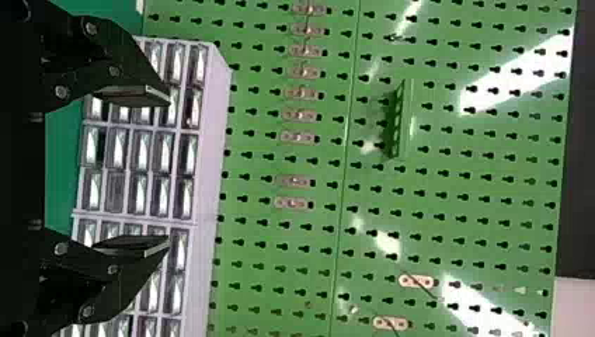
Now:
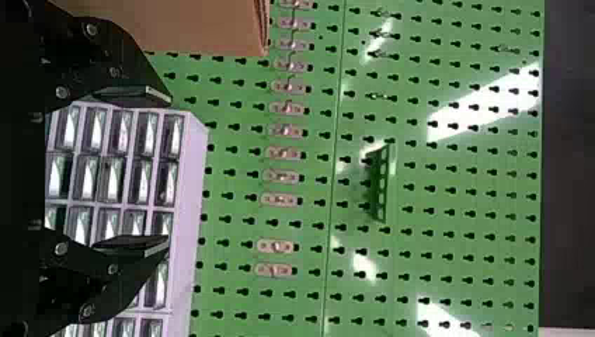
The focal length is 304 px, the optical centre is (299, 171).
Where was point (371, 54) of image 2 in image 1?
out of view
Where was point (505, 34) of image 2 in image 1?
out of view
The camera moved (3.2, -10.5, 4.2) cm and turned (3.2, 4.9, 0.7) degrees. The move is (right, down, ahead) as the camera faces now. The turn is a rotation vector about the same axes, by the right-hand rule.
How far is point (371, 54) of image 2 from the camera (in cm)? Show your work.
Match in image 1: out of view, so can't triangulate
Depth: about 79.1 cm
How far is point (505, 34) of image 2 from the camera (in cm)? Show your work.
Match in image 1: out of view, so can't triangulate
Depth: about 80.2 cm
